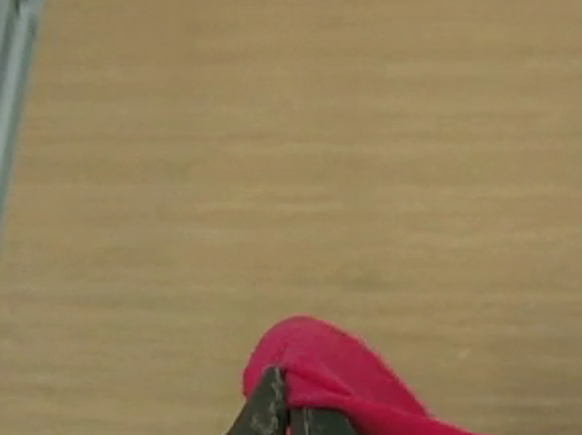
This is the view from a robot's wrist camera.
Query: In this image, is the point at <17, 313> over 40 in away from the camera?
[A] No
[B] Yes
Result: [A] No
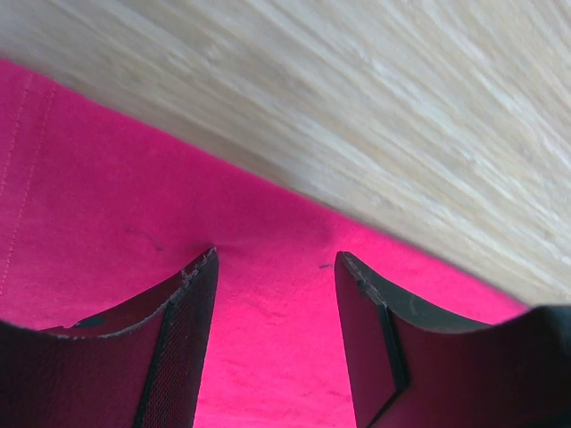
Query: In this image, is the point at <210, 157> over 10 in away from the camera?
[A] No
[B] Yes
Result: [A] No
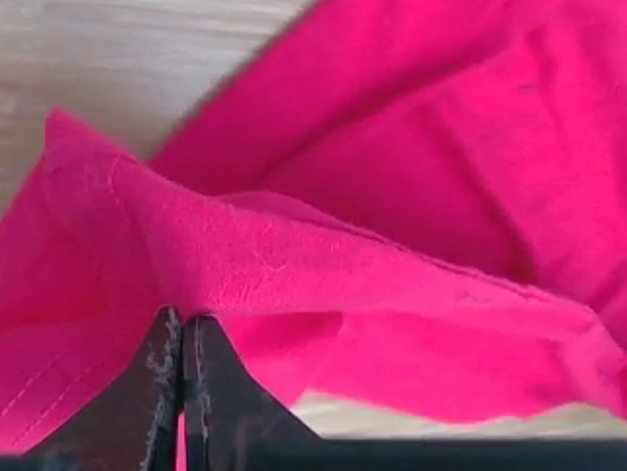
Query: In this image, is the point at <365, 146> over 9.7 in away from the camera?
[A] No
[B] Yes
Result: [B] Yes
